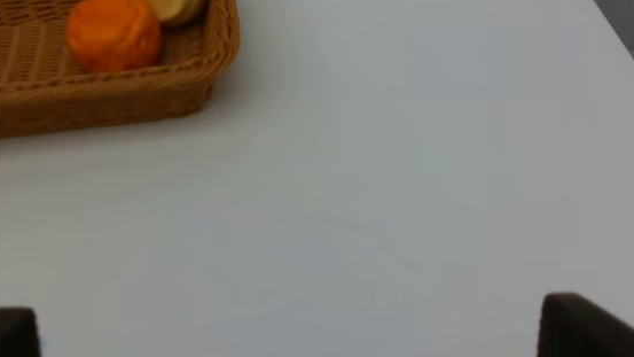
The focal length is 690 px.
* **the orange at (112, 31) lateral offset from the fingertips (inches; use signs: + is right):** -4.7
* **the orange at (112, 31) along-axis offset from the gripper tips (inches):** 16.8
